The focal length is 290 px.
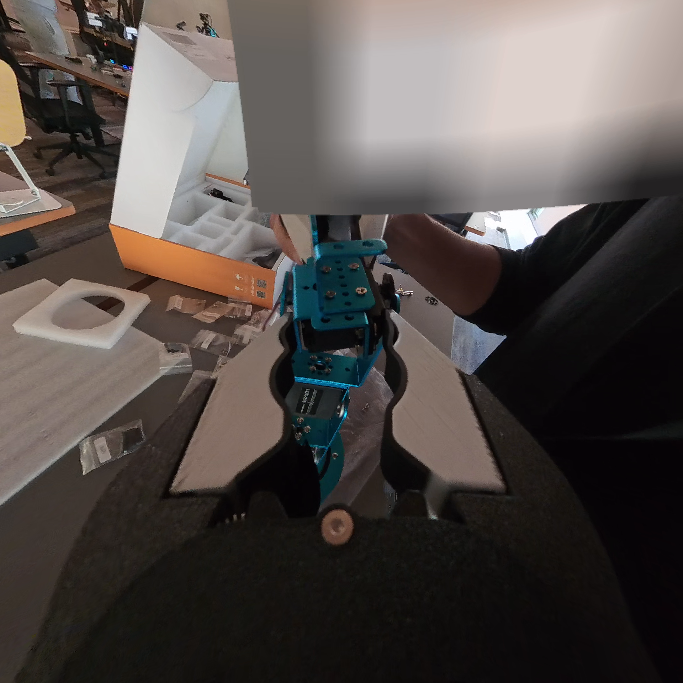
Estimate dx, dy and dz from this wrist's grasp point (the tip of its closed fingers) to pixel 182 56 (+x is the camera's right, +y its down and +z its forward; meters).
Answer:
(-0.176, -0.300, 0.164)

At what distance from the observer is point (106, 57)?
13.854 ft

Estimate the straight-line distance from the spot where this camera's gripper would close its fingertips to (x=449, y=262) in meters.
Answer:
0.246

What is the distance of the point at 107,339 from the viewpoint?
0.406m

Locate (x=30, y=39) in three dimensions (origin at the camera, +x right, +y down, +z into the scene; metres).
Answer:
(-4.214, -4.094, 3.886)

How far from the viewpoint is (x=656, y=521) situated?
159 mm

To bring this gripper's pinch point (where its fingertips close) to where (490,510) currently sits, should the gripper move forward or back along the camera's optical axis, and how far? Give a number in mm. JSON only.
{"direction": "back", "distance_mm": 95}

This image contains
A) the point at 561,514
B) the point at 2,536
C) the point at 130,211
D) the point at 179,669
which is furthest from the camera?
the point at 130,211

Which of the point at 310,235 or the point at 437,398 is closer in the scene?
the point at 437,398

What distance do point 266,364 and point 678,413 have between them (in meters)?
0.230

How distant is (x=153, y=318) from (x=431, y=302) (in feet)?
1.963

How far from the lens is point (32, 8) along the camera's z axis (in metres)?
3.802

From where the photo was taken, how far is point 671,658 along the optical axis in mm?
139

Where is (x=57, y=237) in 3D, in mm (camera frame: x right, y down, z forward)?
(-1999, -731, 2014)

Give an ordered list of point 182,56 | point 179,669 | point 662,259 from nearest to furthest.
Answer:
point 179,669
point 662,259
point 182,56

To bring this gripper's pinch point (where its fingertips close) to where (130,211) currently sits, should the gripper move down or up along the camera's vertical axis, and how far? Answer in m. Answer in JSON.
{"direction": "up", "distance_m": 0.194}

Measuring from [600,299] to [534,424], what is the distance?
0.365ft

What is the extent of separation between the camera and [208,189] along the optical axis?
0.692m

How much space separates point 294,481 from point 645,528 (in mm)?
211

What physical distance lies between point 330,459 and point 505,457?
10.33 inches

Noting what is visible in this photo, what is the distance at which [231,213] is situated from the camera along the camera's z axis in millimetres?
669

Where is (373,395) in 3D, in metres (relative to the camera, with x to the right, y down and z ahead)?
(0.053, 0.089, 0.475)

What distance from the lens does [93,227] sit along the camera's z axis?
2.193 meters

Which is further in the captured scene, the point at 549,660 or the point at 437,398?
the point at 437,398

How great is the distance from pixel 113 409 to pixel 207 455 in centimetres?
39.0

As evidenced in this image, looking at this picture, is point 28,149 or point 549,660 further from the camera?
point 28,149

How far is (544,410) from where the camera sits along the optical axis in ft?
0.770
